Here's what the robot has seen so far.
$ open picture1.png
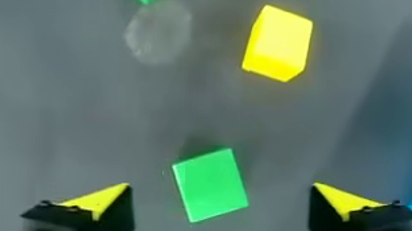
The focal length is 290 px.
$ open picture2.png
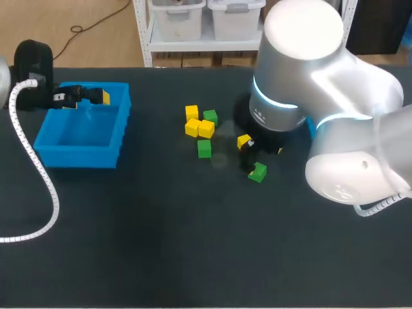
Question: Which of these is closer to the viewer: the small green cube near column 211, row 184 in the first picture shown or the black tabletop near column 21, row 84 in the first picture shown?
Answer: small green cube

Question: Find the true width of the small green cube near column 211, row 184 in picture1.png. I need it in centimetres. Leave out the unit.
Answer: 2.9

